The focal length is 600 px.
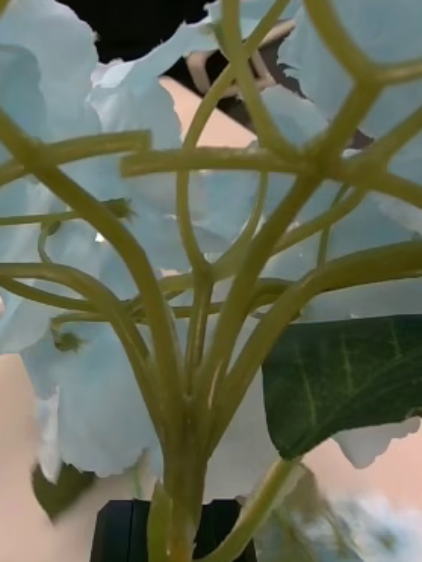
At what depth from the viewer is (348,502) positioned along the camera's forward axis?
1.658 feet

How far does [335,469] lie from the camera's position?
1.726ft

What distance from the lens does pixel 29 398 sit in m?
0.662

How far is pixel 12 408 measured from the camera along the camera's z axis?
658 millimetres
